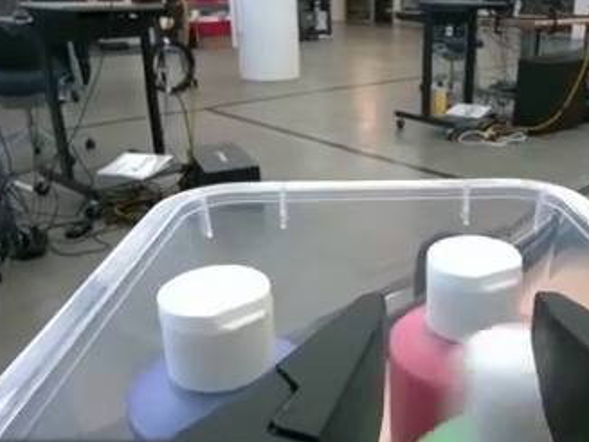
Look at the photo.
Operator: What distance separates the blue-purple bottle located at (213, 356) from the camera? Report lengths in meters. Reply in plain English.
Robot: It's roughly 0.14 metres from the lens.
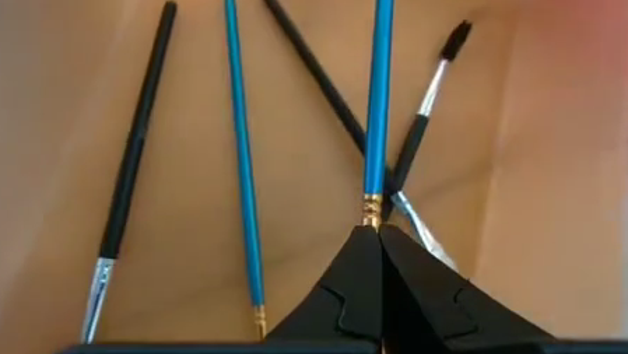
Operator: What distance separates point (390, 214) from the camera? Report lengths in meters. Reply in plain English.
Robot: It's roughly 0.19 metres from the lens.
